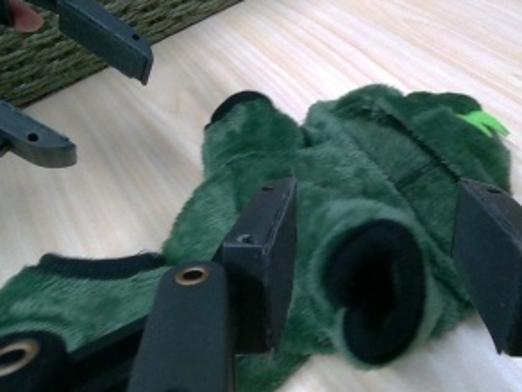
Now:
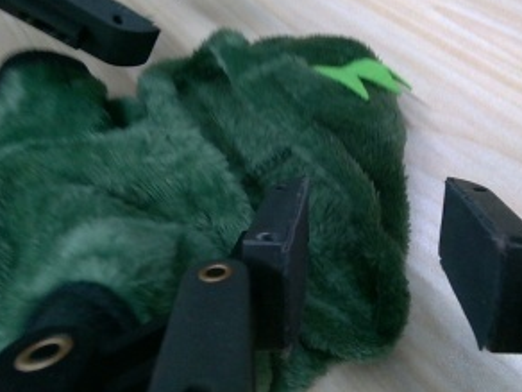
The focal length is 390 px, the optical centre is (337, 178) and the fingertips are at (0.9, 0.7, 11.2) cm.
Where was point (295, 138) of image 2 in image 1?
[453, 158]
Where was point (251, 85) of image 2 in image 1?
[423, 123]
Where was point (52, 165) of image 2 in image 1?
[265, 169]
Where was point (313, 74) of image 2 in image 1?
[458, 118]
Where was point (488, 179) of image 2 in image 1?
out of view
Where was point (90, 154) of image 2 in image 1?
[298, 163]
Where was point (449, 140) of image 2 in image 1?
out of view
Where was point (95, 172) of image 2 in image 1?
[304, 174]
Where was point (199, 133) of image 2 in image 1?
[368, 152]
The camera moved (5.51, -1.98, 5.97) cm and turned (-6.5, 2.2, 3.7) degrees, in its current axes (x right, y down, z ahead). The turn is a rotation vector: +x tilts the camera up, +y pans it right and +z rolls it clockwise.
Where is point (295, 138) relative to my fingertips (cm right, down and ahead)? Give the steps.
Same point in image 1: (453, 158)
Lens distortion: small
With the camera's turn undone = (453, 158) rotated by (6.5, -2.2, -3.7) degrees = (435, 107)
Shift in x = 435 − 295 = 140 px
Pixels from centre = 435 − 337 = 98 px
Depth = (focal length × move right − pixels from centre × move ahead) ÷ shift = (390 × 5.51 − 98 × 5.97) ÷ 140 = (2148.9 − 585.06) ÷ 140 = 1563.84 ÷ 140 = 11.2 cm
Right of the camera = (x − centre x) × depth ÷ focal length = (295 − 337) × 11.2 ÷ 390 = -1.2 cm
Down from the camera = (y − centre y) × depth ÷ focal length = (138 − 178) × 11.2 ÷ 390 = -1.1 cm
Offset = (right, down, depth) − fingertips = (-1.2, -1.1, 11.2) − (0.9, 0.7, 11.2) = (-2.1, -1.8, 0.0) cm
Would the fingertips close on that exact spot? maybe
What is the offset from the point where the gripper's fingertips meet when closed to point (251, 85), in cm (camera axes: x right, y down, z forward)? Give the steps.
Same point in image 1: (423, 123)
Lens distortion: small
With the camera's turn undone = (423, 123) rotated by (6.5, -2.2, -3.7) degrees = (404, 72)
Shift in x = 404 − 251 = 153 px
Pixels from centre = 404 − 337 = 67 px
Depth = (focal length × move right − pixels from centre × move ahead) ÷ shift = (390 × 5.51 − 67 × 5.97) ÷ 153 = (2148.9 − 399.99) ÷ 153 = 1748.91 ÷ 153 = 11.4 cm
Right of the camera = (x − centre x) × depth ÷ focal length = (251 − 337) × 11.4 ÷ 390 = -2.5 cm
Down from the camera = (y − centre y) × depth ÷ focal length = (85 − 178) × 11.4 ÷ 390 = -2.7 cm
Offset = (right, down, depth) − fingertips = (-2.5, -2.7, 11.4) − (0.9, 0.7, 11.2) = (-3.4, -3.4, 0.2) cm
Would the fingertips close on that exact spot? no
